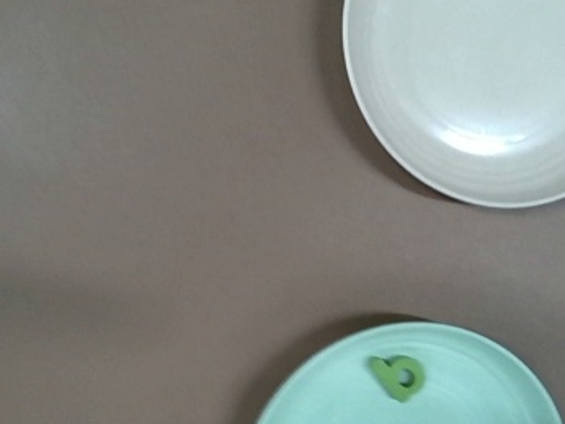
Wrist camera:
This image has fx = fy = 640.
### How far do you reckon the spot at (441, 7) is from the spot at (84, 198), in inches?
9.3 inches

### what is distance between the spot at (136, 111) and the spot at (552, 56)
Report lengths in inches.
9.9 inches

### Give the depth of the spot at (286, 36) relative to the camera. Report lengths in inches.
14.7 inches

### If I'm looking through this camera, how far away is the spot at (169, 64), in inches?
14.5 inches

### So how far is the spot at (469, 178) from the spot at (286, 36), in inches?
5.4 inches

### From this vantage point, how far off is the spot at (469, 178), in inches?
14.6 inches

